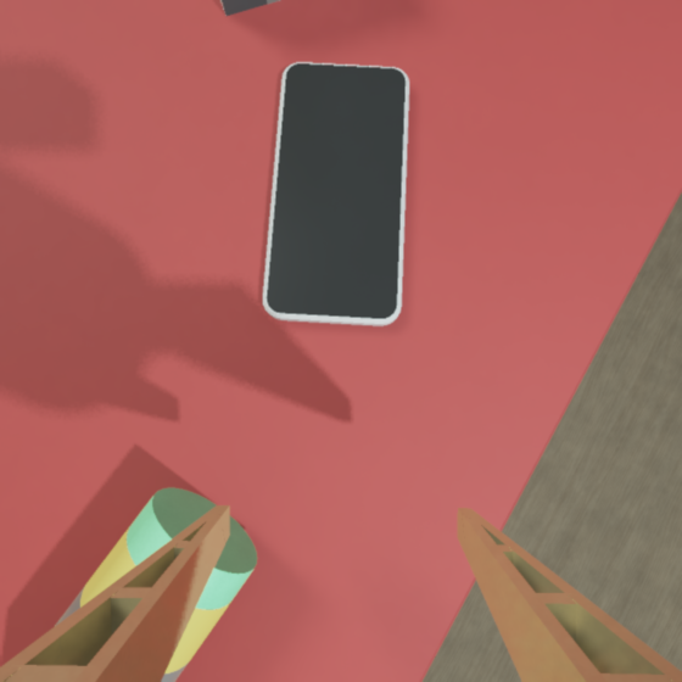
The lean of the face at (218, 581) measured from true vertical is 49°.
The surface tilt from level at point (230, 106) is 0°.
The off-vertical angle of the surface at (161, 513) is 1°.
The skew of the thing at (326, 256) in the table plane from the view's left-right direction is 87°.
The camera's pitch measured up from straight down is 8°.
